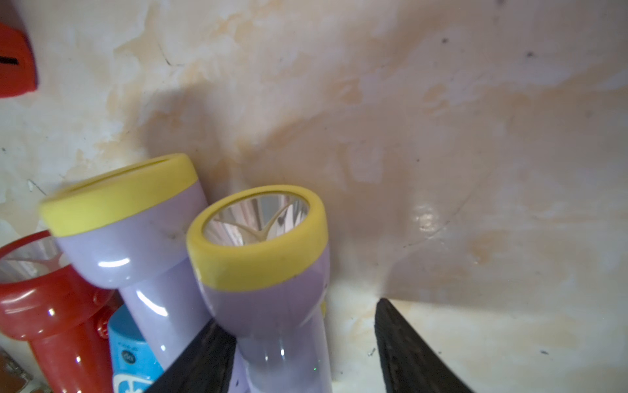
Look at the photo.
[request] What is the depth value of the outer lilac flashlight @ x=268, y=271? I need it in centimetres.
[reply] around 5.9 cm
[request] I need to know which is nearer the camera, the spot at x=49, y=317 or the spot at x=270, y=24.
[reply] the spot at x=270, y=24
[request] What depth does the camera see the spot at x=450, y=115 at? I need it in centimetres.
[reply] around 7.6 cm
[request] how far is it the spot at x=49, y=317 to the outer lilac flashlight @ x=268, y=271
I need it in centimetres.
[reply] around 12.1 cm
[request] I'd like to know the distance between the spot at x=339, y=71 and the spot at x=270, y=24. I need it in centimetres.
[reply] around 2.9 cm
